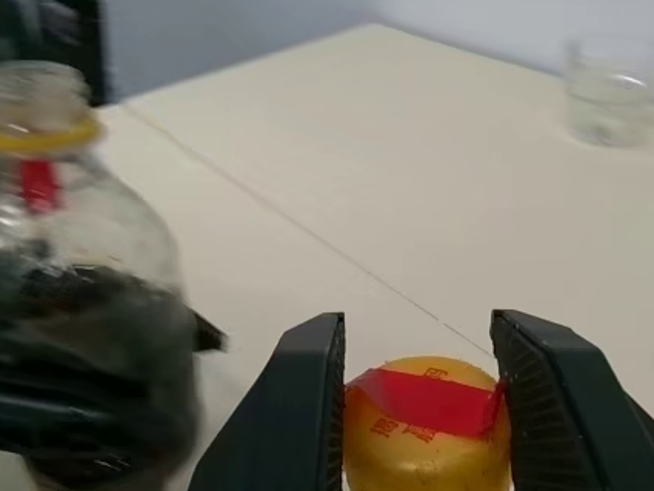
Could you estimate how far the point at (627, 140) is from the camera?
Approximately 52.2 centimeters.
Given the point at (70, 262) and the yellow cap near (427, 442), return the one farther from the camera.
That's the point at (70, 262).
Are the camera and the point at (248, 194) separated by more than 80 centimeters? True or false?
False
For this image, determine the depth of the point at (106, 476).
Its depth is about 17.8 centimeters.
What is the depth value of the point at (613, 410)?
It's 6.5 centimeters away.
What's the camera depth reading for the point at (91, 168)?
Its depth is about 17.0 centimeters.
